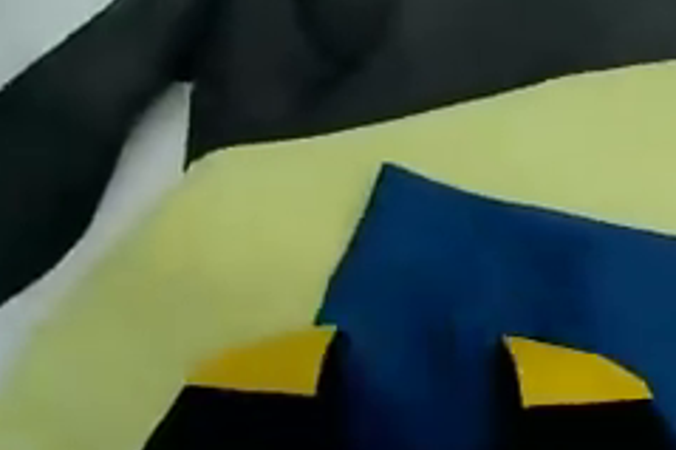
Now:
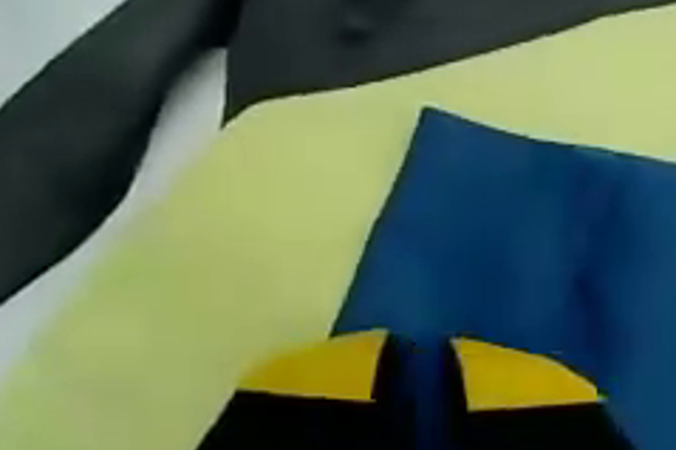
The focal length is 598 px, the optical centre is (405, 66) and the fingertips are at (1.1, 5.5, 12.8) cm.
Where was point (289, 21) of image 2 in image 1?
[253, 63]
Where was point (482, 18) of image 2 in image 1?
[443, 71]
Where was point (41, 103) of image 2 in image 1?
[4, 122]
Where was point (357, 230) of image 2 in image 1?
[315, 285]
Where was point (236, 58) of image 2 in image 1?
[199, 96]
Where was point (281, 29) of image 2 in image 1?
[244, 71]
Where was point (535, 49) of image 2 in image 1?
[495, 106]
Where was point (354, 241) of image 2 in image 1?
[312, 296]
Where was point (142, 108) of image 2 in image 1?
[106, 139]
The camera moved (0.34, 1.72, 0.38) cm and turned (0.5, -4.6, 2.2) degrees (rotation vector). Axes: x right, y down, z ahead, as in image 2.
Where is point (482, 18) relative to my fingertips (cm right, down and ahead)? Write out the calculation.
Same point in image 1: (443, 71)
Lens distortion: small
With the camera's turn undone = (443, 71) rotated by (-0.5, 4.6, -2.2) degrees = (492, 74)
Parallax in y = 74 - 18 = 56 px
Pixels from centre = 74 - 66 = 8 px
Depth = (focal length · move down - pixels from centre · move ahead) / parallax = (598 · 1.72 - 8 · 0.38) / 56 = (1028.56 - 3.04) / 56 = 1025.52 / 56 = 18.3 cm
Right of the camera = (x - centre x) · depth / focal length = (482 - 405) · 18.3 / 598 = 2.4 cm
Down from the camera = (y - centre y) · depth / focal length = (18 - 66) · 18.3 / 598 = -1.5 cm
From the fingertips = (right, down, depth) - fingertips = (2.4, -1.5, 18.3) - (1.1, 5.5, 12.8) = (1.3, -7.0, 5.5) cm
Would closing now pinch that exact spot? no
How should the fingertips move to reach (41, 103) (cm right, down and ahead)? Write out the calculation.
Same point in image 1: (4, 122)
Lens distortion: too large to triangulate
Estimated depth ≈ 22.3 cm
Right of the camera ≈ -15.8 cm
Down from the camera ≈ 1.6 cm
From the fingertips = (right, down, depth) - fingertips = (-15.8, 1.6, 22.3) - (1.1, 5.5, 12.8) = (-16.9, -3.9, 9.5) cm
Would closing now pinch that exact spot? no
